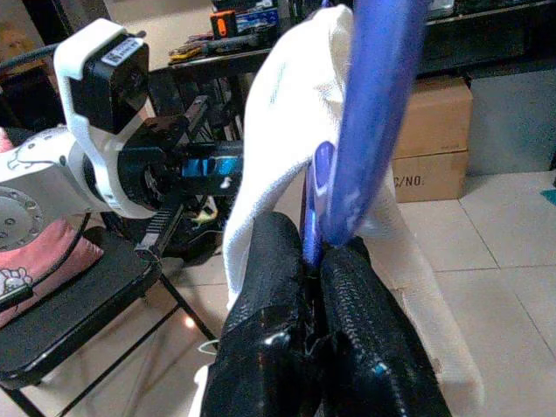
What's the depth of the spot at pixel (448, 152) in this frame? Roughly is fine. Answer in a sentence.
The depth is 118 centimeters.

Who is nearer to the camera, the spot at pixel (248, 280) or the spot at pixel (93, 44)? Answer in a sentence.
It looks like the spot at pixel (248, 280) is nearer.

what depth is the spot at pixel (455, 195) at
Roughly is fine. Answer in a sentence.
Its depth is about 126 centimeters.

